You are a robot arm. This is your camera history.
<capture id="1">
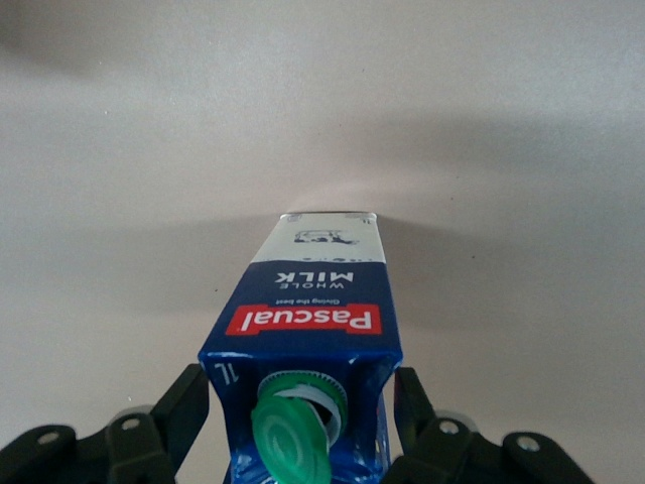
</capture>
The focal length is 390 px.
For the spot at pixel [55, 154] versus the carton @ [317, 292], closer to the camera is the carton @ [317, 292].
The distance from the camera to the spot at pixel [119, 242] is 0.326 m.
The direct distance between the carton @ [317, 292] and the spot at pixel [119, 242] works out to 0.233 m.
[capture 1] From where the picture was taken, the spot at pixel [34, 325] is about 0.357 m away.
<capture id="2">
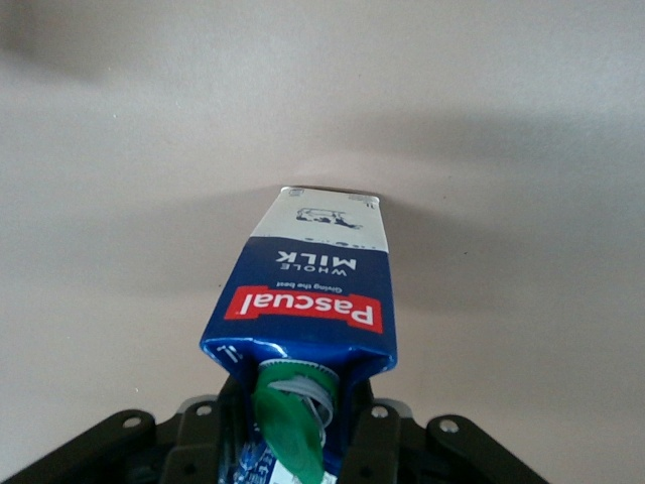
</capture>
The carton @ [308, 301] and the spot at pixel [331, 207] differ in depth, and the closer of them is the carton @ [308, 301].
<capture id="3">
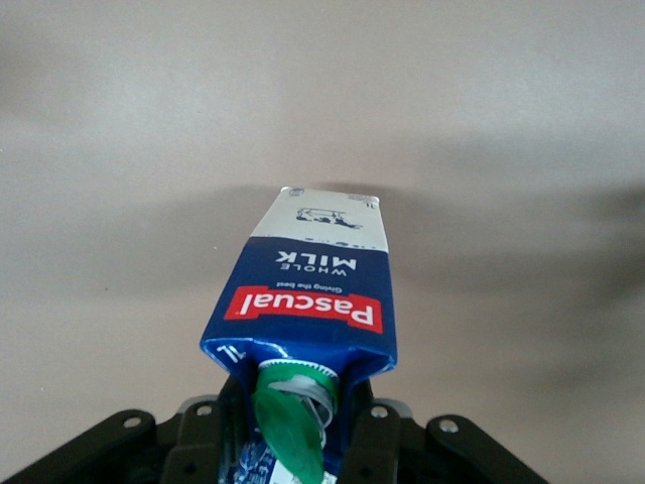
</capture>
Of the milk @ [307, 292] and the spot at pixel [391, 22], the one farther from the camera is the spot at pixel [391, 22].
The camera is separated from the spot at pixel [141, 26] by 0.340 m.
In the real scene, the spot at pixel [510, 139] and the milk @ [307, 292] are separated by 0.315 m, point to point.
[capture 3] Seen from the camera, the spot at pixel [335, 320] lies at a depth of 0.132 m.
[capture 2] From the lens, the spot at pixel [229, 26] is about 0.280 m away.
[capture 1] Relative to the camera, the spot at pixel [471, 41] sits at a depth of 0.263 m.
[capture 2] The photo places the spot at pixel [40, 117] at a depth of 0.309 m.
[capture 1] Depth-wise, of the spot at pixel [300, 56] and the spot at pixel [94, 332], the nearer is the spot at pixel [300, 56].
